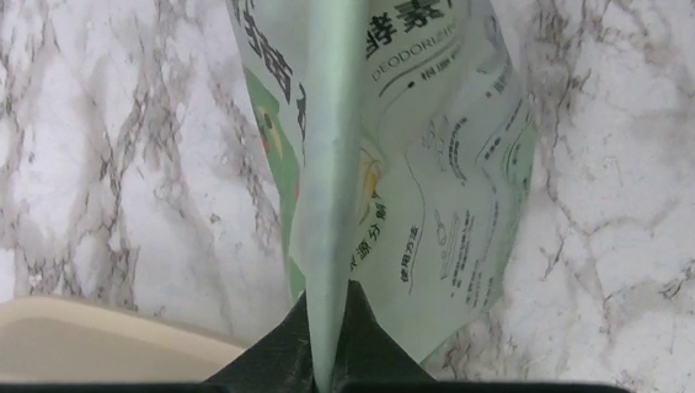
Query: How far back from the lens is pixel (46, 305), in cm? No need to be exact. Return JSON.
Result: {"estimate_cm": 29}
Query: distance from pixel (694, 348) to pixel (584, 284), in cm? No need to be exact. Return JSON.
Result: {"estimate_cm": 7}
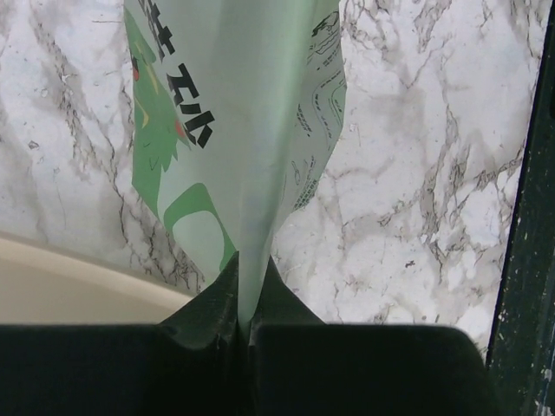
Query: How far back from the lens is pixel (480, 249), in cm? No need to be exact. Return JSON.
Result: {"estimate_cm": 35}
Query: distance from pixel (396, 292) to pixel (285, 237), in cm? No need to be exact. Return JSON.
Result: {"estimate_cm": 11}
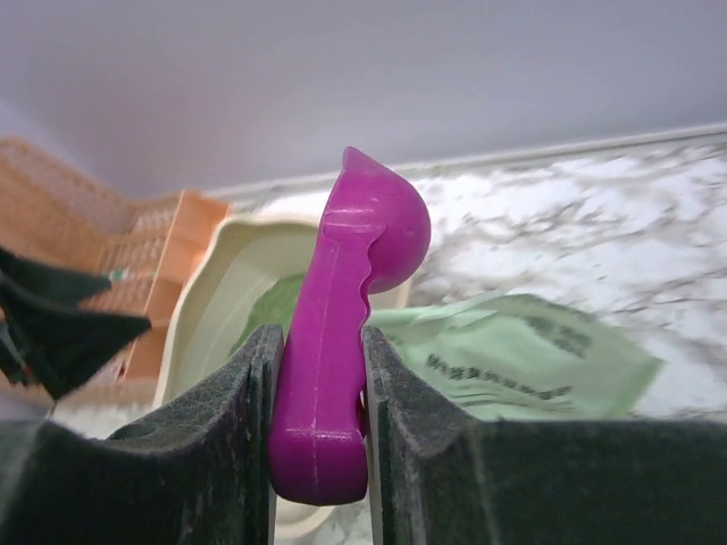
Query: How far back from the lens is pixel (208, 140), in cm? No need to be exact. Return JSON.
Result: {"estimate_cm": 81}
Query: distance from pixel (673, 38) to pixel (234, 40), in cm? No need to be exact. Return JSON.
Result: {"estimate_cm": 52}
